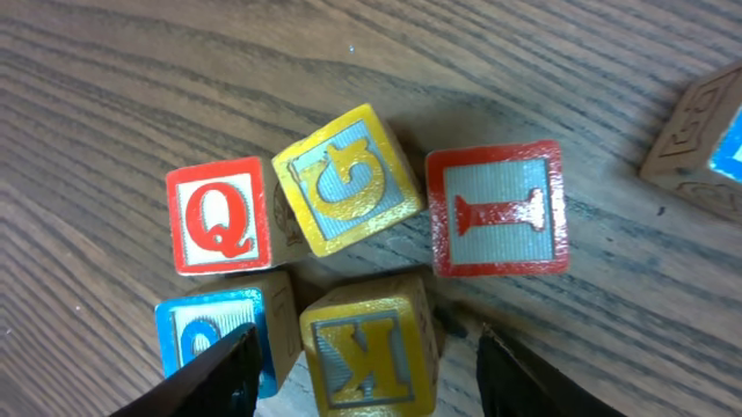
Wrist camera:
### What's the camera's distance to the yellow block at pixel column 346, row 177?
9.1 centimeters

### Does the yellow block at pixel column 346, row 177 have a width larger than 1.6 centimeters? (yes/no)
Yes

